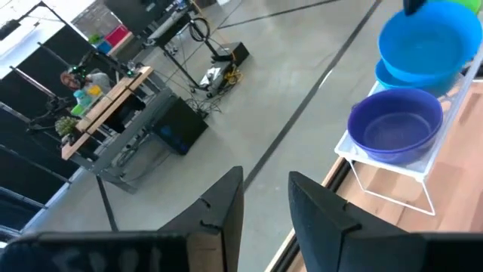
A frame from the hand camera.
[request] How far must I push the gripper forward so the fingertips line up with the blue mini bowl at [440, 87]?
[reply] It's 26.1 cm.
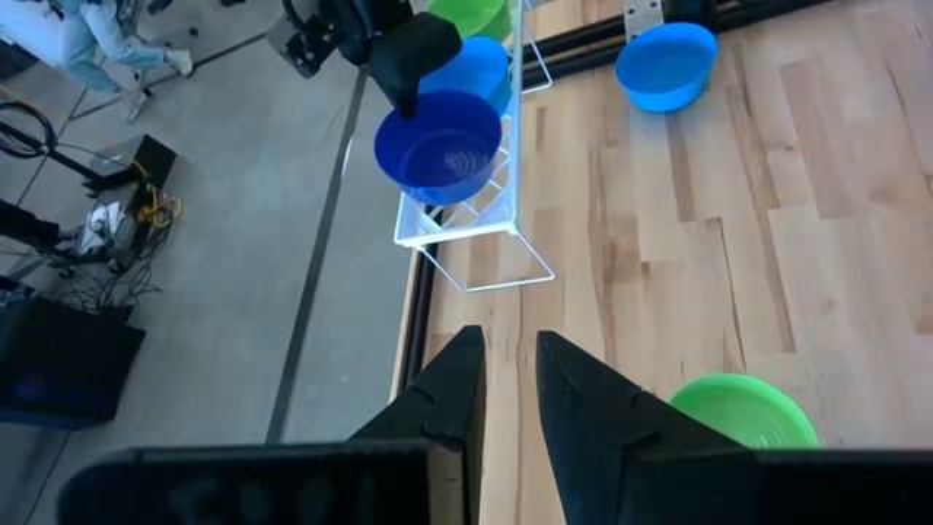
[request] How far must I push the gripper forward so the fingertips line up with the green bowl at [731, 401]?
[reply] It's 26.1 cm.
